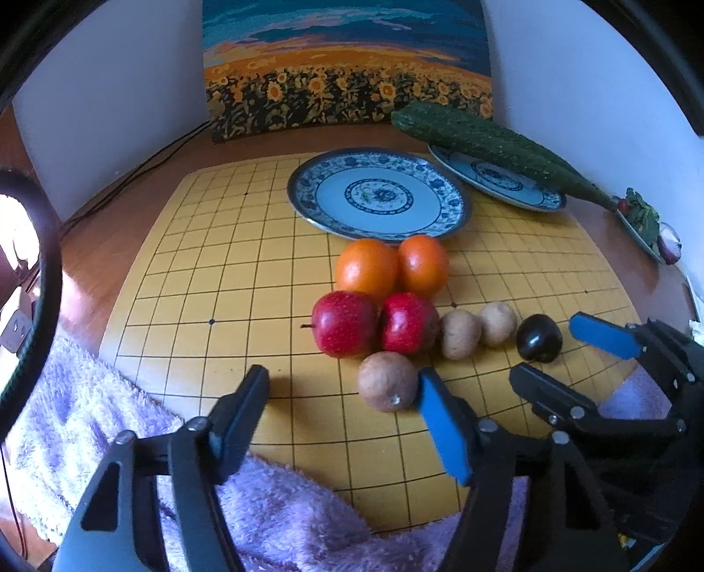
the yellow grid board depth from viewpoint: 6 in.
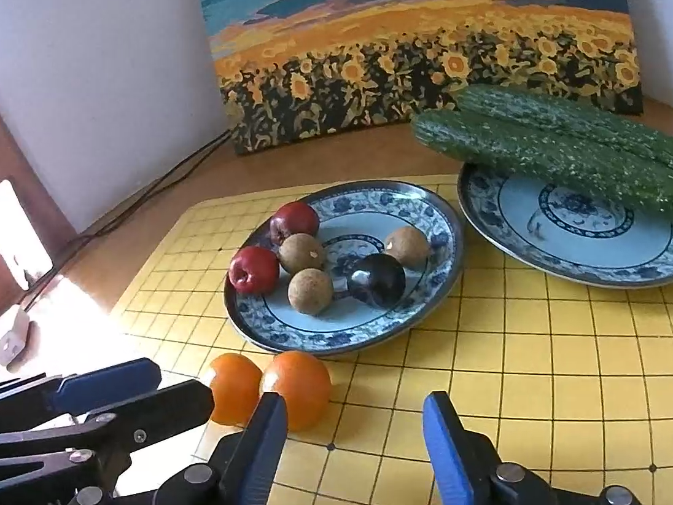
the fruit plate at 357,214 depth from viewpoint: 10 in.
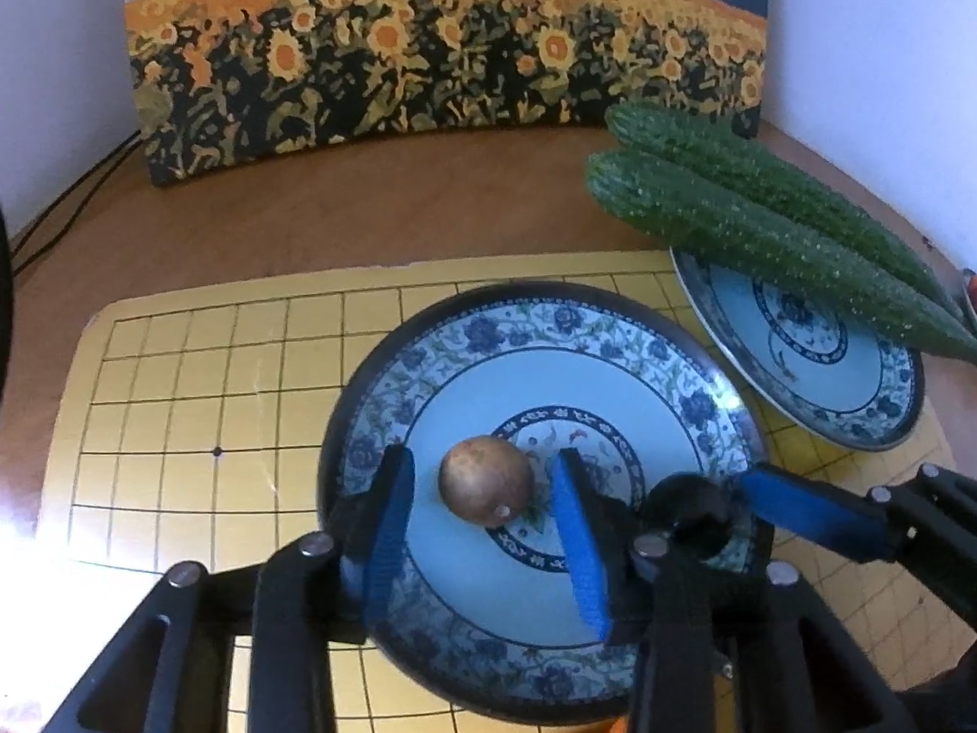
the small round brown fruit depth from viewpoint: 4 in.
